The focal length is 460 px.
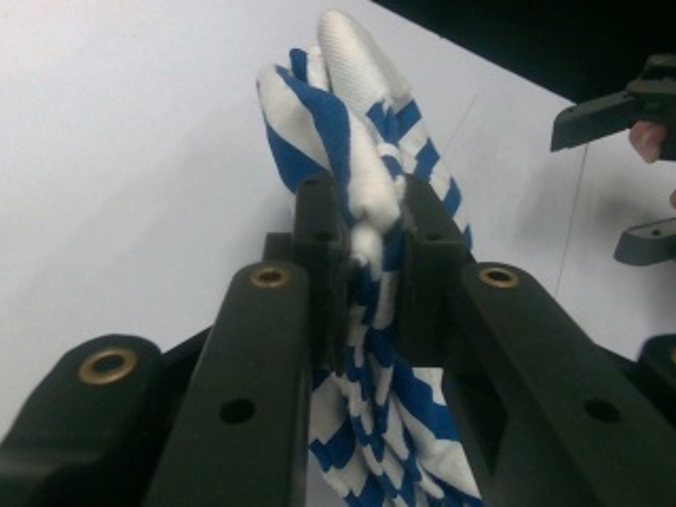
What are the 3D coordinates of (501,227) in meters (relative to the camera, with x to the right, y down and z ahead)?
(0.099, -0.016, 0.279)

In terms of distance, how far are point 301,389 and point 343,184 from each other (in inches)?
2.12

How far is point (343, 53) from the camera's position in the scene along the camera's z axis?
129 mm

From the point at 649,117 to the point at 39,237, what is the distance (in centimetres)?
30.4

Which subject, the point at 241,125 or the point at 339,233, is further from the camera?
the point at 241,125

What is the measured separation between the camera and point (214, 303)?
201 millimetres

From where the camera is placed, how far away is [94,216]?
210 mm

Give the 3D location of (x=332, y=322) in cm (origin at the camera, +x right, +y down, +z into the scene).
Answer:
(-0.1, 1.3, 8.9)

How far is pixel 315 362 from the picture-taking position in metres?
0.09

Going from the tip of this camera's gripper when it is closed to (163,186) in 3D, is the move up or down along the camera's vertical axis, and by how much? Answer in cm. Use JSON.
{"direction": "up", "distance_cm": 2.9}

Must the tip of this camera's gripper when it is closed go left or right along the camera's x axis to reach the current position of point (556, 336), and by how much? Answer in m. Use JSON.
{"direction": "right", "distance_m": 0.029}

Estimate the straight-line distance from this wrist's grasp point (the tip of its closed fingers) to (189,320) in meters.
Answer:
0.11

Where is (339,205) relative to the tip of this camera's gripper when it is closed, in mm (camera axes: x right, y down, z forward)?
(-2, -6, -10)

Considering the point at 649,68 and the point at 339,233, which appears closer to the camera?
the point at 339,233

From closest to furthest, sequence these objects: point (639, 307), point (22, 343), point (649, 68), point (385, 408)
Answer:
1. point (385, 408)
2. point (22, 343)
3. point (649, 68)
4. point (639, 307)

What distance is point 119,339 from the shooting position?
6.6 centimetres

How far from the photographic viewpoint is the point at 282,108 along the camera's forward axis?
11.9 cm

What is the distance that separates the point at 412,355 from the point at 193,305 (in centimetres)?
13.0

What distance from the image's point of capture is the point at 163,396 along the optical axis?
0.06m

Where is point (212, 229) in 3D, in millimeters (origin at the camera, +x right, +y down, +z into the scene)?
(-62, -12, 223)

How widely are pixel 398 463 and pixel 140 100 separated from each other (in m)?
0.24

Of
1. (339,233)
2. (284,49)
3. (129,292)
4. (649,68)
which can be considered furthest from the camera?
(284,49)

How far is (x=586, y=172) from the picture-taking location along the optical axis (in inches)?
13.27

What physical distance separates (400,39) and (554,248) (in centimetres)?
21.5

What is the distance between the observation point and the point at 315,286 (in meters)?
0.09

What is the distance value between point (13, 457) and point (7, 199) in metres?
0.20

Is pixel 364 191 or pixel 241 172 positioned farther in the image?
pixel 241 172
